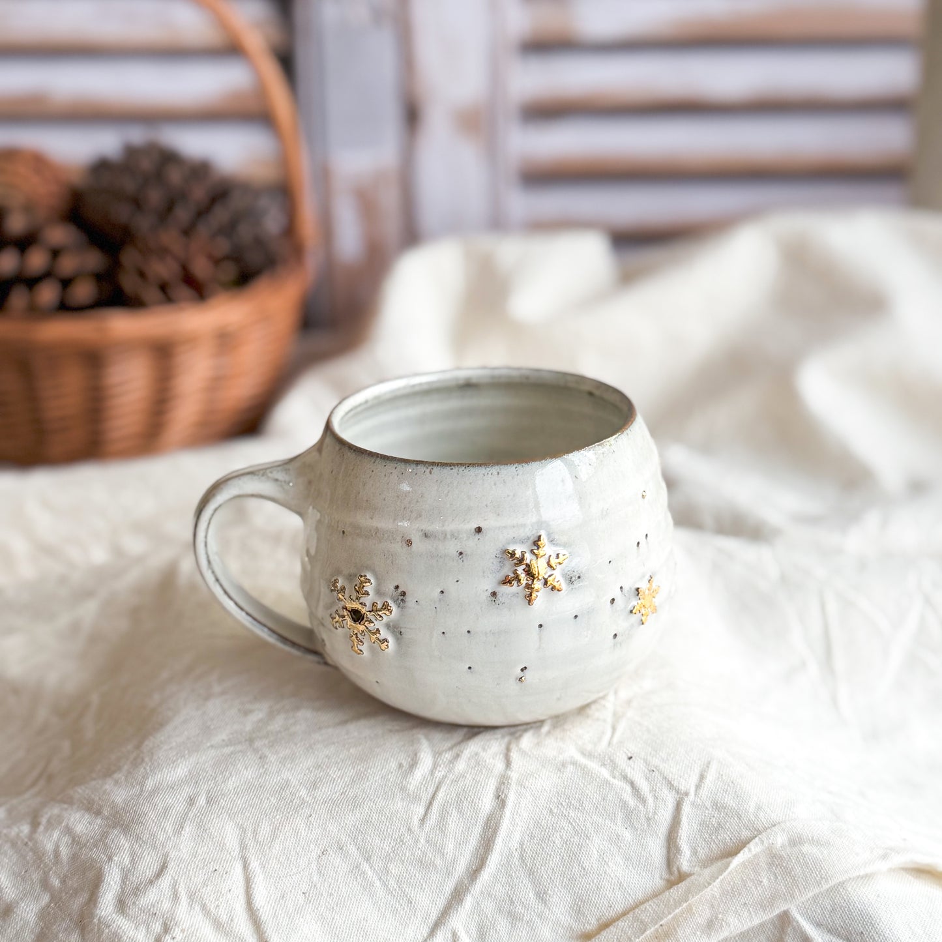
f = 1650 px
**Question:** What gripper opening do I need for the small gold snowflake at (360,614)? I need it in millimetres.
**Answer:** 21 mm.

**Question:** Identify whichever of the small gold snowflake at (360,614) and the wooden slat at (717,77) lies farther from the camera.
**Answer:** The wooden slat.

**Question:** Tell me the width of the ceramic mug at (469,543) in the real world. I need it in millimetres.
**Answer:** 119 mm.

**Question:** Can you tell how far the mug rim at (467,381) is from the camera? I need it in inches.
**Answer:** 18.7 in.

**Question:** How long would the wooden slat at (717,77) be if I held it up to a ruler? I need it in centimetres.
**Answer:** 20.5 cm.

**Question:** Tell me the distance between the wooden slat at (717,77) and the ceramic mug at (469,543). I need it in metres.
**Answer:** 0.507 m.

